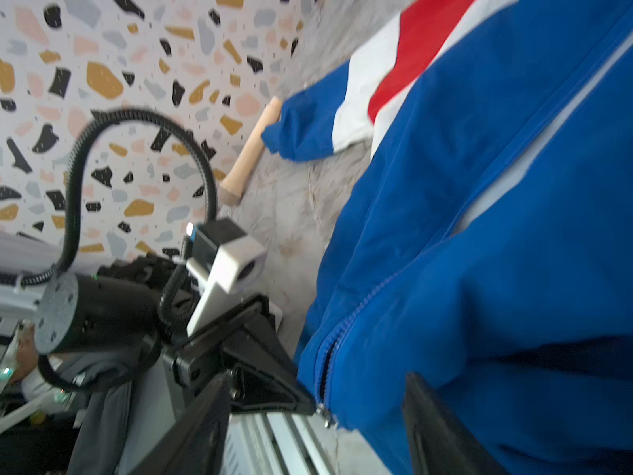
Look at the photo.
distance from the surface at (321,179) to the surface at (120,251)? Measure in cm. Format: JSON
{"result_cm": 57.1}
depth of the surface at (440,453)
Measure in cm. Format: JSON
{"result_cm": 6.8}
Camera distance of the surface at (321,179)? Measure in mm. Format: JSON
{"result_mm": 361}
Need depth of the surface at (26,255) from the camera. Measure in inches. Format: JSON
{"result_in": 10.2}
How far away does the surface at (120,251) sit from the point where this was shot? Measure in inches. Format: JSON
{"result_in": 25.5}
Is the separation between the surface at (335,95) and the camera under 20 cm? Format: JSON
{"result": false}
